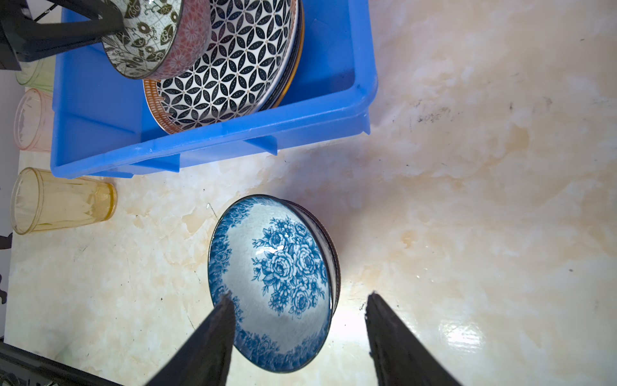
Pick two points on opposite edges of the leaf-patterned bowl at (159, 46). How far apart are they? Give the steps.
True span ≈ 10.0 cm
Edge pixels: (102, 39), (208, 39)
Apparent span = 208 - 102 = 106 px
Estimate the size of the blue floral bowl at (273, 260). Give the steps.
True span ≈ 11.8 cm
Edge pixels: (249, 360), (293, 203)
Apparent span = sqrt((293 - 249)^2 + (360 - 203)^2) = 163 px
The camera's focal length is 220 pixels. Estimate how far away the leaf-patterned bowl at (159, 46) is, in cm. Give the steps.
Depth = focal length * true span / apparent span = 220 * 10.0 / 106 = 20.8 cm
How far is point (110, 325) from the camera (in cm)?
33.9
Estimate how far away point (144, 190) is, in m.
0.334
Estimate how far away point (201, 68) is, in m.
0.266
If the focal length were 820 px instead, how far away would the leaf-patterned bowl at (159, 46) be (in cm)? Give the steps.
Depth = focal length * true span / apparent span = 820 * 10.0 / 106 = 77.4 cm
